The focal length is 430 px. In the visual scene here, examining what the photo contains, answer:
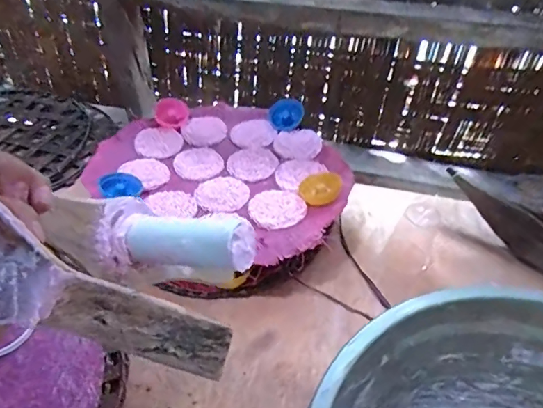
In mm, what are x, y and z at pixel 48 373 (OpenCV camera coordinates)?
(-251, 190, 462)

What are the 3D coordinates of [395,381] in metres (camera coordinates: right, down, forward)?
(0.126, 0.182, 0.452)

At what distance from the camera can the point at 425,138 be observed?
33.47 inches

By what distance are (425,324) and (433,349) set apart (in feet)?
0.164

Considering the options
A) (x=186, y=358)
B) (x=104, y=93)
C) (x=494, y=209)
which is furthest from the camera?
(x=104, y=93)

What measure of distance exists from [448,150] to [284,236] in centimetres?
44.1

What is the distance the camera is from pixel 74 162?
0.766 m

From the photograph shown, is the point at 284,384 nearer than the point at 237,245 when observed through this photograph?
No

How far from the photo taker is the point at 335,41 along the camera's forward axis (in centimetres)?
77.8

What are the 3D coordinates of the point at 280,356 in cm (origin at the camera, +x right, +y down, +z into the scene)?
(1.0, 18.9, 53.8)

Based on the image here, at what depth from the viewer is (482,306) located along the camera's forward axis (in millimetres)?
425

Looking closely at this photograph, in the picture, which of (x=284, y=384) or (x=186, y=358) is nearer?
(x=186, y=358)

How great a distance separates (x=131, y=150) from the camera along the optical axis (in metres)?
0.684

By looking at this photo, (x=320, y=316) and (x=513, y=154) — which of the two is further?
(x=513, y=154)

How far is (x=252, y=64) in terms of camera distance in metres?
0.858

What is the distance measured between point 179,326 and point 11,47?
970mm

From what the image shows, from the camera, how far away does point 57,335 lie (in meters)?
0.493

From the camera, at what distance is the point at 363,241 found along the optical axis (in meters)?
0.686

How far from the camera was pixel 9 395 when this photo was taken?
44.0 cm

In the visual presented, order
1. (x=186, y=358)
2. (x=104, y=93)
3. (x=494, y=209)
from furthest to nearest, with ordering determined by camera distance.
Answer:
(x=104, y=93) → (x=494, y=209) → (x=186, y=358)

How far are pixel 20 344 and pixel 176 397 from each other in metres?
0.193

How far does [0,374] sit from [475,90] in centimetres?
81.0

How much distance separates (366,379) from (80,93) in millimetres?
850
